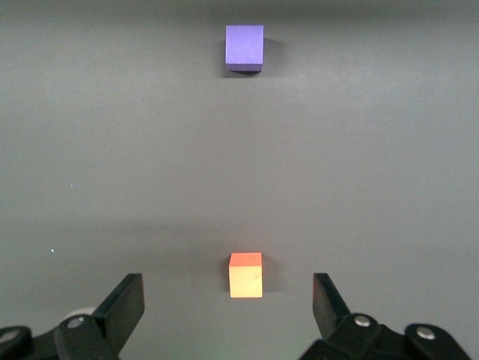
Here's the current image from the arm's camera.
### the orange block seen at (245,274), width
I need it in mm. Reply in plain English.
For the orange block seen at (245,274), the width is 62 mm.

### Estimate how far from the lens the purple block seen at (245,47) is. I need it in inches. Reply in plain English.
The purple block seen at (245,47) sits 18.7 in from the camera.

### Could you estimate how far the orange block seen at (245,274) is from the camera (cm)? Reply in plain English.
Along the camera's viewing axis, the orange block seen at (245,274) is 53.2 cm out.

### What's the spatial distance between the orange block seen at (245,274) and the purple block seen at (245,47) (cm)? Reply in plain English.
The estimated distance from the purple block seen at (245,47) to the orange block seen at (245,274) is 39.5 cm.

